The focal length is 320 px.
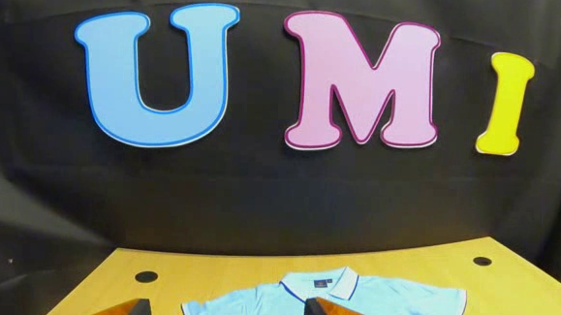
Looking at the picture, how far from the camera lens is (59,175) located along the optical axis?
1.921 feet

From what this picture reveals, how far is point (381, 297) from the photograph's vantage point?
0.530 metres

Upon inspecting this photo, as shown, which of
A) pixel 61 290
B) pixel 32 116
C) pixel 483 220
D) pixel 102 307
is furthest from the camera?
pixel 483 220

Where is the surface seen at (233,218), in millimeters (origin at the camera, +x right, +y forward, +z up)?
(-105, 682, -157)

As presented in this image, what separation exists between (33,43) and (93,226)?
0.534 metres

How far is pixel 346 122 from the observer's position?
618 millimetres

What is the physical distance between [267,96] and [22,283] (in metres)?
0.807

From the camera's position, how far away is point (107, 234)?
0.671m

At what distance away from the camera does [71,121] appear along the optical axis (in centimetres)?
55.1

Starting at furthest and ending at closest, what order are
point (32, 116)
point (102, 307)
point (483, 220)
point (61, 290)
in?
point (483, 220) > point (61, 290) > point (32, 116) > point (102, 307)

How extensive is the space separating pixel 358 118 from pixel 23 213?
0.823 metres

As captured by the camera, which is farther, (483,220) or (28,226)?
(483,220)

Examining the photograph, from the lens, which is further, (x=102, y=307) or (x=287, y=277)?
(x=287, y=277)

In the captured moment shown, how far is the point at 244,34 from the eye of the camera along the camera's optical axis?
1.810 feet

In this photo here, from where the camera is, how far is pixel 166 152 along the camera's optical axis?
60.6 cm

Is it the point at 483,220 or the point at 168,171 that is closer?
the point at 168,171

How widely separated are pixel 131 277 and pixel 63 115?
1.438 feet

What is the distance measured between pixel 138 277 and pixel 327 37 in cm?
70.0

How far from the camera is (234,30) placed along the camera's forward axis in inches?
21.55

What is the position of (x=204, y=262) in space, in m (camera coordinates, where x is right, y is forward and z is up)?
(-0.175, 0.691, -0.287)

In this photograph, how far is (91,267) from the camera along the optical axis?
674mm

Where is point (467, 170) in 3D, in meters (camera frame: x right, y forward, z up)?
(0.482, 0.690, -0.032)

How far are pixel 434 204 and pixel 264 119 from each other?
49.5cm
